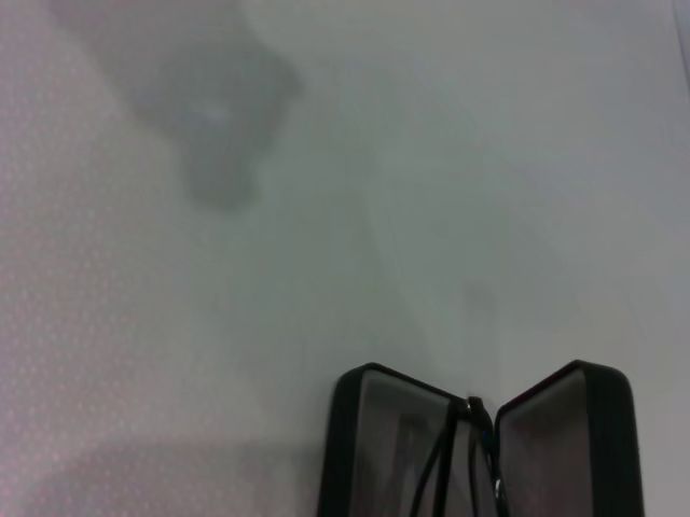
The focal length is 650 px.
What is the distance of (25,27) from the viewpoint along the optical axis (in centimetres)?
18.3

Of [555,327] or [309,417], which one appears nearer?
[309,417]

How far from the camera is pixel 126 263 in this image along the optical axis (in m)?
0.180

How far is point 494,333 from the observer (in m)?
0.268

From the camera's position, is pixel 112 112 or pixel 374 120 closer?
pixel 112 112

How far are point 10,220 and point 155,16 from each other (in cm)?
8.6

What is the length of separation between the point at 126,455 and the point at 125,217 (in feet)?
0.211

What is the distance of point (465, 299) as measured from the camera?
0.864 ft

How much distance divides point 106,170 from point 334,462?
0.107m

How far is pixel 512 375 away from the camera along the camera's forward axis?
0.873ft

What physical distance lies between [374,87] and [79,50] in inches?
4.70

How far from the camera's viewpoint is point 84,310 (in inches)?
6.64

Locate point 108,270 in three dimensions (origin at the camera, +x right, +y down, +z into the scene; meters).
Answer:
(-0.065, 0.003, 0.176)

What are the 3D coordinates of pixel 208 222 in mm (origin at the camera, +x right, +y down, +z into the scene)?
(-44, -12, 200)

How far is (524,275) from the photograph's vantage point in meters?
0.294

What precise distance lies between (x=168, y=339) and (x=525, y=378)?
154mm

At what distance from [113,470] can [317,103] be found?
5.78 inches

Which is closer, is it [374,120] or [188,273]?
[188,273]

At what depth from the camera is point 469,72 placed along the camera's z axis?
1.047 ft

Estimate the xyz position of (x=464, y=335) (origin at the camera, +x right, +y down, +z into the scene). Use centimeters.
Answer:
(4.4, 3.0, 25.6)

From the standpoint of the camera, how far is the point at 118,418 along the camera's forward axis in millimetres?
165
